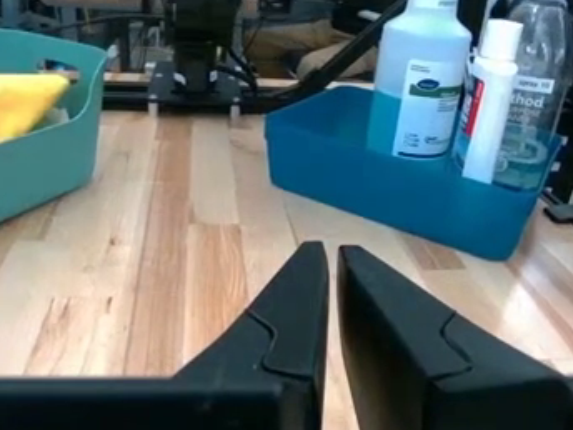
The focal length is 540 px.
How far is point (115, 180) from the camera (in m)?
0.530
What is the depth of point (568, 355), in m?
0.347
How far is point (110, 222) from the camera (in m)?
0.455
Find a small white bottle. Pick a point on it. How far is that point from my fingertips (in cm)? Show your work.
Where the fingertips would meet: at (336, 269), depth: about 11.0 cm
Small white bottle: at (492, 75), depth: about 42.2 cm
Forward = object depth - fingertip depth = 42.2 - 11.0 = 31.2 cm
Right of the fingertips: about 15.1 cm
Down from the fingertips: about -9.7 cm
Total distance = sqrt(forward^2 + right^2 + down^2) = sqrt(31.2^2 + 15.1^2 + (-9.7)^2) = 36.0 cm
